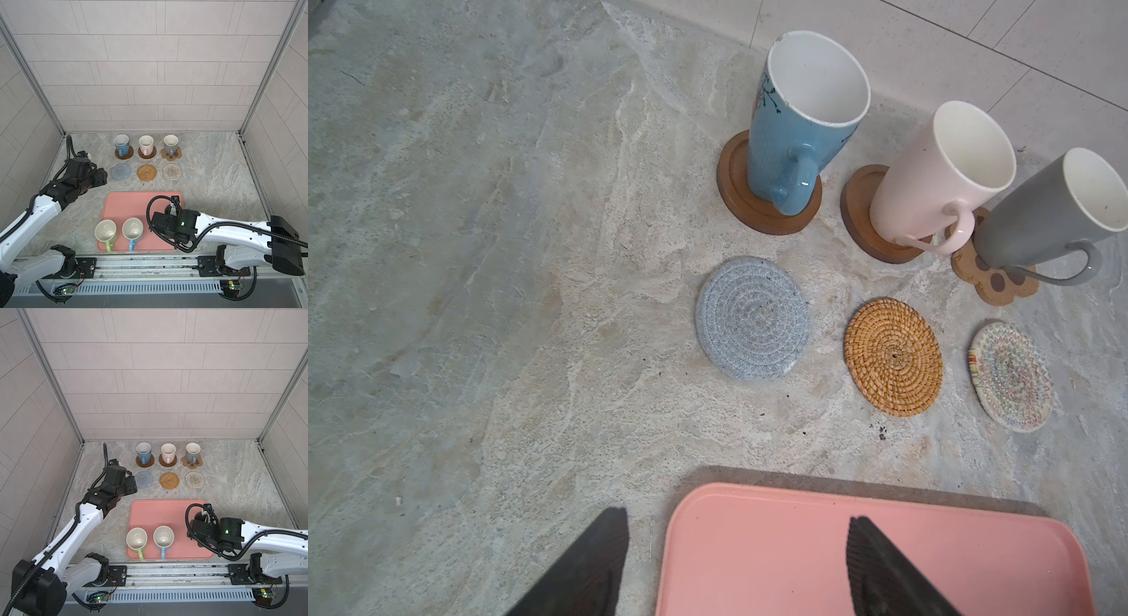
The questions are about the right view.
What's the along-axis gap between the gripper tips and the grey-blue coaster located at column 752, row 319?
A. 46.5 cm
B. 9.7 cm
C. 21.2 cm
C
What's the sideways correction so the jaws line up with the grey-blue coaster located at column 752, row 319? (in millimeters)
right: 17 mm
